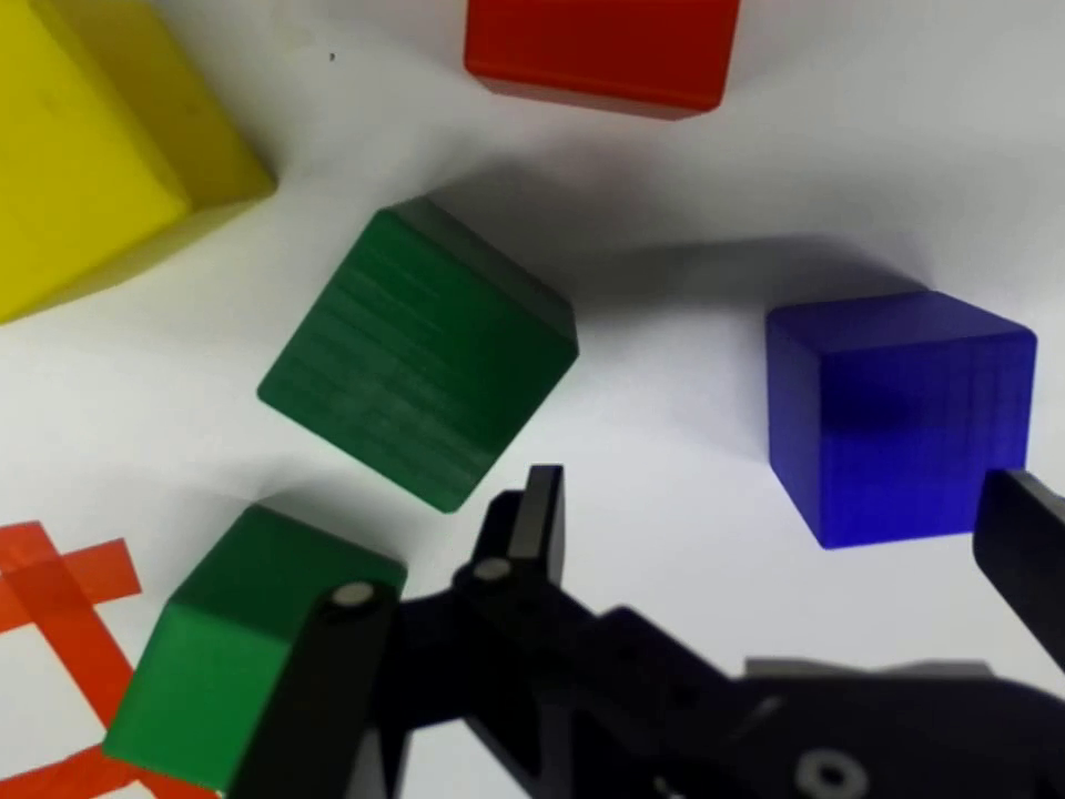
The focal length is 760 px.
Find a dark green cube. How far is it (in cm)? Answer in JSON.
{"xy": [418, 355], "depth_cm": 15.8}
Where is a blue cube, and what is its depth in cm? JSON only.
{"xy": [919, 433], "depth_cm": 17.3}
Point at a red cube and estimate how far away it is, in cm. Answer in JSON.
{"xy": [601, 44], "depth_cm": 14.2}
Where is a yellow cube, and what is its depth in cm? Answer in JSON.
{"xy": [32, 167], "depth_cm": 14.1}
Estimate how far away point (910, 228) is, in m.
0.207
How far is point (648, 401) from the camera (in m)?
0.218
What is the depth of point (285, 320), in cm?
20.3
